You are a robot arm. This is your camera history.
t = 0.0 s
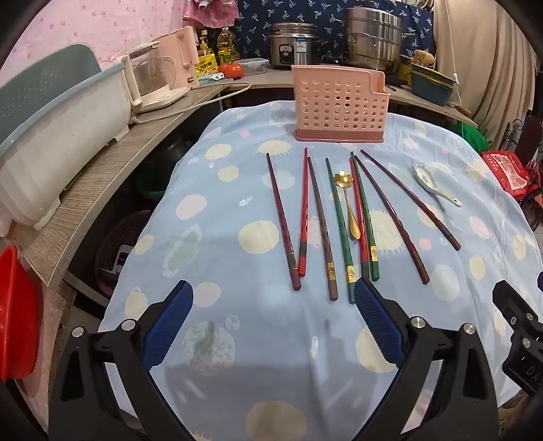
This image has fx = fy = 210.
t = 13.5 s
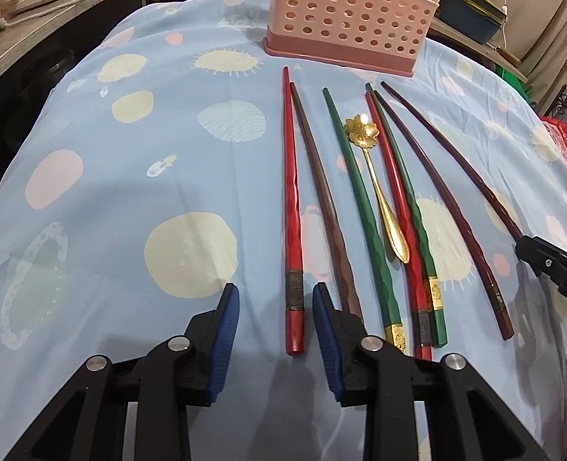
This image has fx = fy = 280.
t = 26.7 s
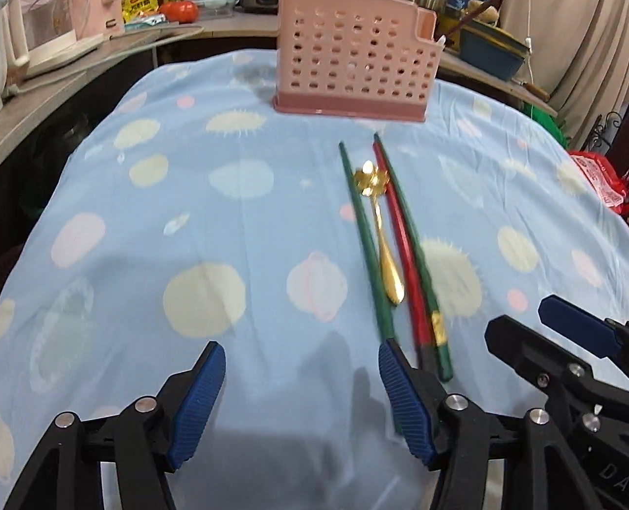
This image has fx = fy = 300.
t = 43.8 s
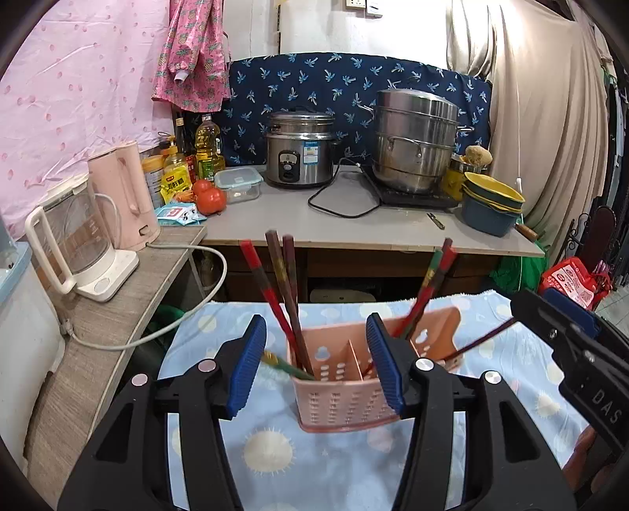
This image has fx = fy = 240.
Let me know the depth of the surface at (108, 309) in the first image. 18.1 cm
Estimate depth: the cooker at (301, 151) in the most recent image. 71.2 cm
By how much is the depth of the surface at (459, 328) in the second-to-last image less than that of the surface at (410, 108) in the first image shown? 48.4 cm
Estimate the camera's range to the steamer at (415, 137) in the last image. 59.5 cm
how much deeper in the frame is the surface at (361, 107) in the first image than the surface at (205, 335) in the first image 15.3 cm
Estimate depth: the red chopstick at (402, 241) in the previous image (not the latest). 19.5 cm
